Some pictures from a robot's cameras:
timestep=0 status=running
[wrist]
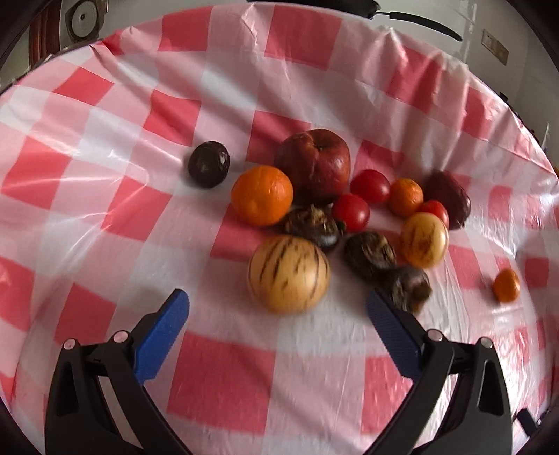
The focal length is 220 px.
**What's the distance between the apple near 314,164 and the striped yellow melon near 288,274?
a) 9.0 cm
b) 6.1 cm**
a

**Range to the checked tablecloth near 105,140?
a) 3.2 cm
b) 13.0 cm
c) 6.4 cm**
b

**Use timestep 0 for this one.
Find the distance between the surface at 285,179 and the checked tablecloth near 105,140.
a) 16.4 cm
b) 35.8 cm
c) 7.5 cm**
a

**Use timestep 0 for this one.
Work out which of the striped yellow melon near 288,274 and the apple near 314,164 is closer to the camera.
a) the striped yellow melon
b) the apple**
a

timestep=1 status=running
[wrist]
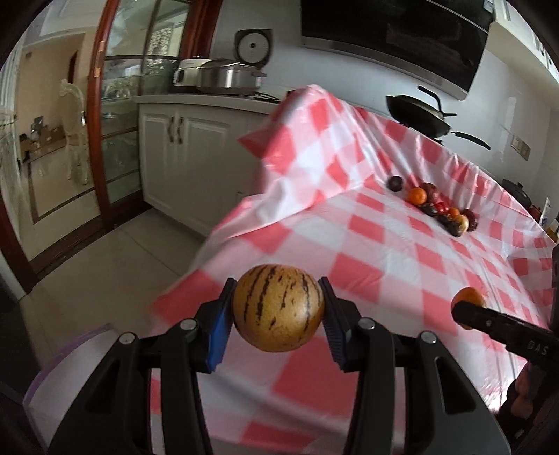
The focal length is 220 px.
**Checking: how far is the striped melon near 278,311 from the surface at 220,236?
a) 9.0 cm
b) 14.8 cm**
b

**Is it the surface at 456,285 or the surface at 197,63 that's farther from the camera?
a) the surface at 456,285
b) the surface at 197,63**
b

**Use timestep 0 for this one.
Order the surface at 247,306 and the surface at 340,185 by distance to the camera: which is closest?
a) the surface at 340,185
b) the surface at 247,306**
b

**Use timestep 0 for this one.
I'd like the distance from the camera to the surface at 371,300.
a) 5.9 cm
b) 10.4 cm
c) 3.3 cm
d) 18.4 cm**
b

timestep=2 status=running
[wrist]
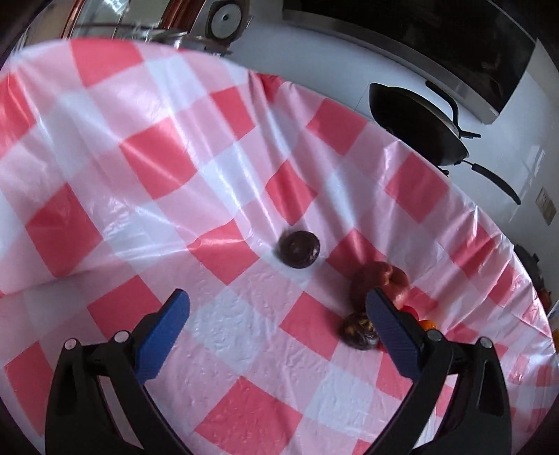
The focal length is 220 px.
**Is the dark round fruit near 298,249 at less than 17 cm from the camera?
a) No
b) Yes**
a

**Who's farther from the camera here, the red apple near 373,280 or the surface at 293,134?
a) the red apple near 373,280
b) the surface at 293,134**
b

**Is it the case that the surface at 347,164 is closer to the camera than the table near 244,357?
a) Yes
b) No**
b

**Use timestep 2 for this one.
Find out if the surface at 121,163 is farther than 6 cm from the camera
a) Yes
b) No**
a

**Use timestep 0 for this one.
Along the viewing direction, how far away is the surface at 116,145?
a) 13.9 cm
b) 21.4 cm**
a

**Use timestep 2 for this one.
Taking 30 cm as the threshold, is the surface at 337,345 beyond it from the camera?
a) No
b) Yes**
a

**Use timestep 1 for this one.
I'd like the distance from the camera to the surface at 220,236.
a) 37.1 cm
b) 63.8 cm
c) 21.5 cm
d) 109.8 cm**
c

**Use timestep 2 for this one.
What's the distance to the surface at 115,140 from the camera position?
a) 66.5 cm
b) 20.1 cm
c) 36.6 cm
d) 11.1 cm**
d

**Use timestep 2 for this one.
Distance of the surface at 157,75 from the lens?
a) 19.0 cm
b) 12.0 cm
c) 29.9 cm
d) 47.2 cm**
b

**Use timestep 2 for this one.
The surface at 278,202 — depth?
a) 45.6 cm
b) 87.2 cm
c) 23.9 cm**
c

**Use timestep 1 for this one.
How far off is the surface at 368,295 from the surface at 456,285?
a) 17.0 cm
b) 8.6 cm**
a

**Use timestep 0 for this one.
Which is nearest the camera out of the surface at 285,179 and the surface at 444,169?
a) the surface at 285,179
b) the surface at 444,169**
a

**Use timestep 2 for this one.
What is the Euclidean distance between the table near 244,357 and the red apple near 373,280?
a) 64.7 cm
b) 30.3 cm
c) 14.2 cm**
c

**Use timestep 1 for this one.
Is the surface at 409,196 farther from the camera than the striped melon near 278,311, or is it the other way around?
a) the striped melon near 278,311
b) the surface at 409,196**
b

